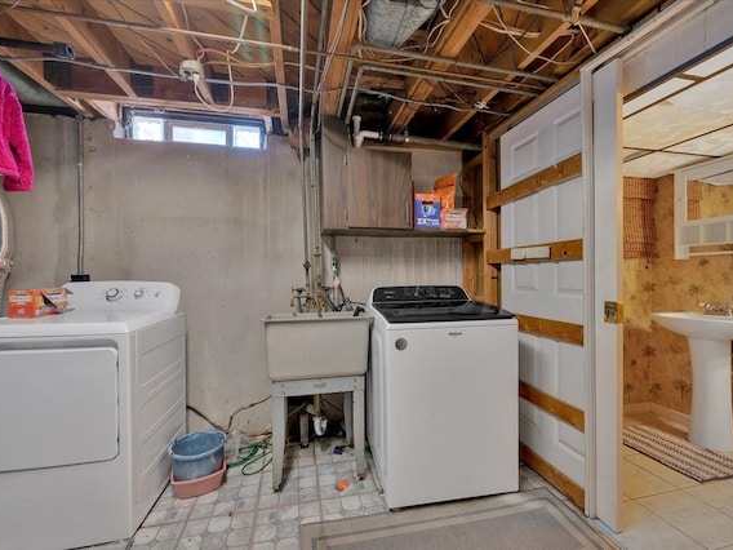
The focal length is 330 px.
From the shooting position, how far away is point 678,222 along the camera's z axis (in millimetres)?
2580

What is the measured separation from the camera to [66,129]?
2.26 meters

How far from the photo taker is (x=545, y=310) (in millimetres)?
1891

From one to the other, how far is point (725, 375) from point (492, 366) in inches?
72.7

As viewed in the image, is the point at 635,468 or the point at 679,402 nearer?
the point at 635,468

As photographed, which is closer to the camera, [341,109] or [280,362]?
[280,362]

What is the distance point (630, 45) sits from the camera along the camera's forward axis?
1.38 m

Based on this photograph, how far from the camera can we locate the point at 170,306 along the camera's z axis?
213cm

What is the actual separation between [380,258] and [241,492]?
1733mm

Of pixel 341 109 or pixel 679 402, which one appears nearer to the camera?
pixel 341 109

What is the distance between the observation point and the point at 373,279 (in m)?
2.62

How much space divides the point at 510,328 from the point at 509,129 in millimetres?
1311

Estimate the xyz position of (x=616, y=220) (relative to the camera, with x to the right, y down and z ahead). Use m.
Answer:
(1.10, -0.24, 1.45)

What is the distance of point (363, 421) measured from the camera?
1979mm

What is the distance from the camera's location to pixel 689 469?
1997mm

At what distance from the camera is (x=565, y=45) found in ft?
5.09

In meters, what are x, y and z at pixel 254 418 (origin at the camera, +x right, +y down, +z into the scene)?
(-0.82, 1.06, 2.49)

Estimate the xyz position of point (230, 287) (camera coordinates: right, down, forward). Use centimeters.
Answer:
(-99, 9, 246)

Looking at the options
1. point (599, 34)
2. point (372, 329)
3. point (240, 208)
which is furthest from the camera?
point (240, 208)

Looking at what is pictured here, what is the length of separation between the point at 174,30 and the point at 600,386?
8.02 ft

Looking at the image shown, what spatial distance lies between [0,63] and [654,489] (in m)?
4.25

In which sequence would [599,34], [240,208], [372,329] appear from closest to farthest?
[599,34], [372,329], [240,208]

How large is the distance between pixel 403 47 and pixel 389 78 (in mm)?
341
